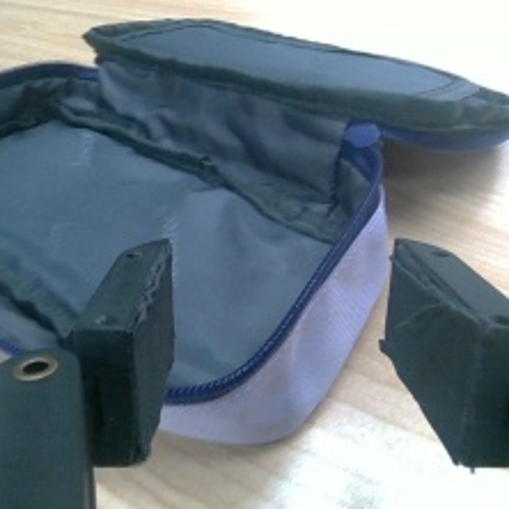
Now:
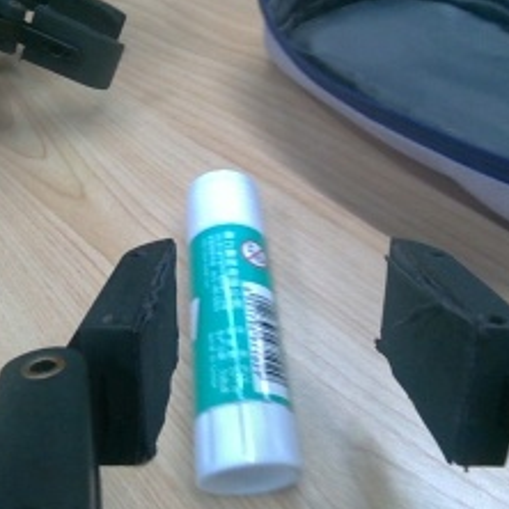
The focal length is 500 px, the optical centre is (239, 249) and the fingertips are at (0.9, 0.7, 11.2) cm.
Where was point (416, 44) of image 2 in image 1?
[52, 177]
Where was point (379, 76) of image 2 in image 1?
[9, 221]
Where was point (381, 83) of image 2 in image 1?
[4, 232]
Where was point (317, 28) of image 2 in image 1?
out of view
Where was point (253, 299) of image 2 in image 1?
out of view
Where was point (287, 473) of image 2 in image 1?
out of view
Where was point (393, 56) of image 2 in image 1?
[28, 194]
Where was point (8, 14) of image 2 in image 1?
out of view
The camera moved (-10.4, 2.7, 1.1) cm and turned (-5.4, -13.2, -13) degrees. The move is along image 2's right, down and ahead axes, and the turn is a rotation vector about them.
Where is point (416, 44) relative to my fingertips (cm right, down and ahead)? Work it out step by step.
Same point in image 1: (52, 177)
Lens distortion: small
With the camera's turn undone = (52, 177) rotated by (5.4, 13.2, 13) degrees = (197, 107)
Shift in x = 197 - 416 = -219 px
Pixels from centre = 197 - 239 = -42 px
Depth = (focal length * move right - pixels from centre * move ahead) / shift = (500 * (-10.4) - (-42) * 1.1) / (-219) = (-5200 - (-46.2)) / (-219) = -5153.8 / (-219) = 23.5 cm
Right of the camera = (x - centre x) * depth / focal length = (416 - 239) * 23.5 / 500 = 8.3 cm
Down from the camera = (y - centre y) * depth / focal length = (44 - 249) * 23.5 / 500 = -9.6 cm
Offset = (right, down, depth) - fingertips = (8.3, -9.6, 23.5) - (0.9, 0.7, 11.2) = (7.4, -10.3, 12.3) cm
Would closing now pinch that exact spot? no
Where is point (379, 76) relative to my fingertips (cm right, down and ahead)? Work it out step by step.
Same point in image 1: (9, 221)
Lens distortion: small
With the camera's turn undone = (9, 221) rotated by (5.4, 13.2, 13) degrees = (151, 142)
Shift in x = 151 - 379 = -228 px
Pixels from centre = 151 - 239 = -88 px
Depth = (focal length * move right - pixels from centre * move ahead) / shift = (500 * (-10.4) - (-88) * 1.1) / (-228) = (-5200 - (-96.8)) / (-228) = -5103.2 / (-228) = 22.4 cm
Right of the camera = (x - centre x) * depth / focal length = (379 - 239) * 22.4 / 500 = 6.3 cm
Down from the camera = (y - centre y) * depth / focal length = (76 - 249) * 22.4 / 500 = -7.8 cm
Offset = (right, down, depth) - fingertips = (6.3, -7.8, 22.4) - (0.9, 0.7, 11.2) = (5.4, -8.5, 11.2) cm
Would closing now pinch that exact spot? no
